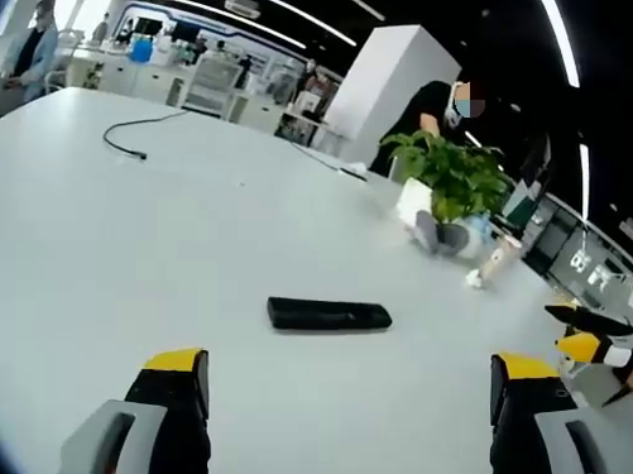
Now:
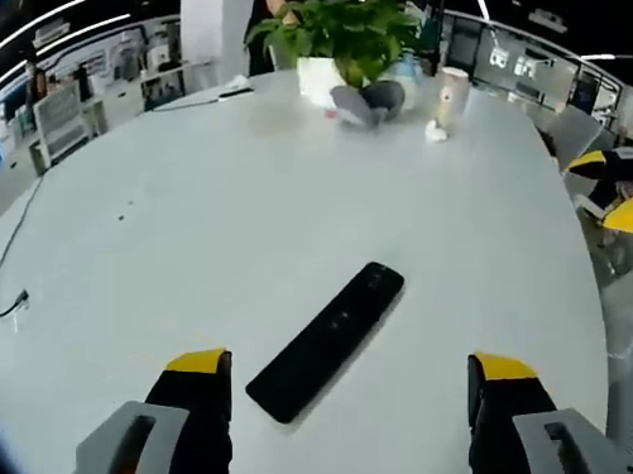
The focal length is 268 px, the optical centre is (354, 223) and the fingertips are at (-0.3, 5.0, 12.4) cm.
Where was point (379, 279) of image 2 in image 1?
[379, 317]
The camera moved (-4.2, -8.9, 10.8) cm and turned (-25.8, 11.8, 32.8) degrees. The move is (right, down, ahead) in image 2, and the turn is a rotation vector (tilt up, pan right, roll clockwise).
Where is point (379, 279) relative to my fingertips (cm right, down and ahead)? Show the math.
In image 1: (379, 317)
Lens distortion: small
With the camera's turn undone = (379, 317) rotated by (25.8, -11.8, -32.8) degrees = (337, 187)
Shift in y = 187 - 279 = -92 px
Pixels from centre = 187 - 223 = -36 px
Depth = (focal length * move down - pixels from centre * move ahead) / shift = (268 * (-8.9) - (-36) * 10.8) / (-92) = (-2385.2 - (-388.8)) / (-92) = -1996.4 / (-92) = 21.7 cm
Right of the camera ≈ 2.1 cm
Down from the camera ≈ 4.7 cm
From the fingertips = (right, down, depth) - fingertips = (2.1, 4.7, 21.7) - (-0.3, 5.0, 12.4) = (2.4, -0.3, 9.3) cm
Would the fingertips close on that exact spot? no
